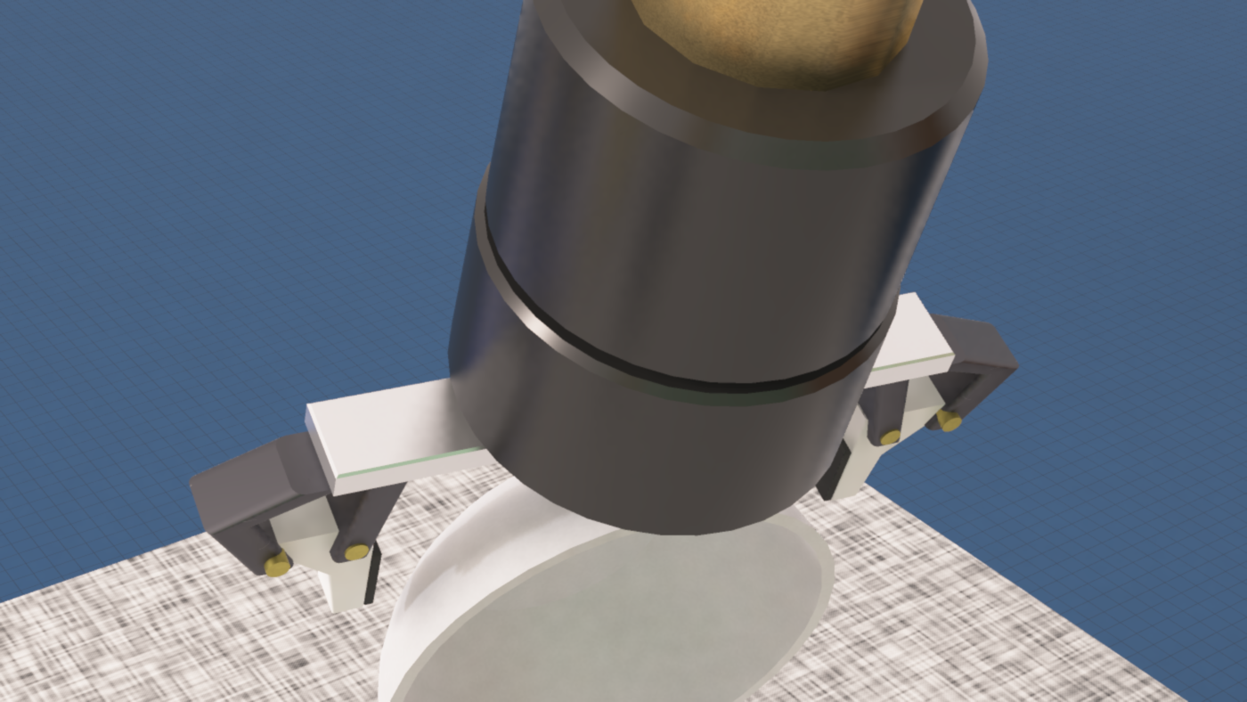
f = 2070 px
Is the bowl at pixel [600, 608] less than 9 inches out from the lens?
no
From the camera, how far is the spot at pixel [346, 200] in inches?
107.9 inches
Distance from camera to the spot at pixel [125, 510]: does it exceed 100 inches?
no
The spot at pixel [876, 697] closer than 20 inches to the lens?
no
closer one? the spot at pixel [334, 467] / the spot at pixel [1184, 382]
the spot at pixel [334, 467]
